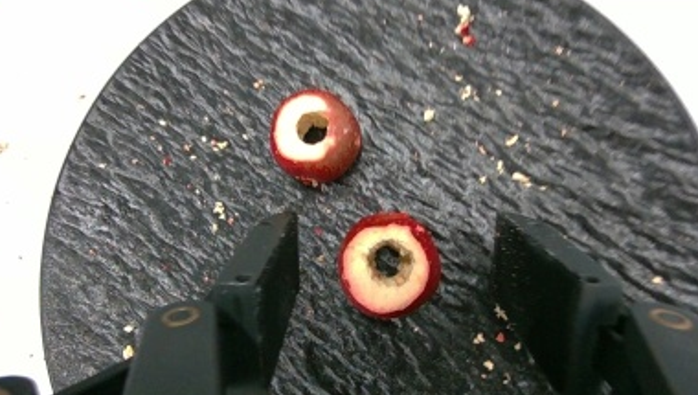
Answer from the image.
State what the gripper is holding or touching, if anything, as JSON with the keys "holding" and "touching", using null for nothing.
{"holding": null, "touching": null}
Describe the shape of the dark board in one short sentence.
It looks round, with a curved outer edge.
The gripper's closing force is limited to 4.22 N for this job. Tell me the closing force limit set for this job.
4.22 N
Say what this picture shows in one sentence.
Two small red fruits with holes through their middles sit on a dark, textured surface scattered with crumbs, with the open jaws of a gripper in the foreground.
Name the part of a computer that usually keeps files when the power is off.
The storage drive, such as an SSD or hard disk
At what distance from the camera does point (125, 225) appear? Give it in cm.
14.2
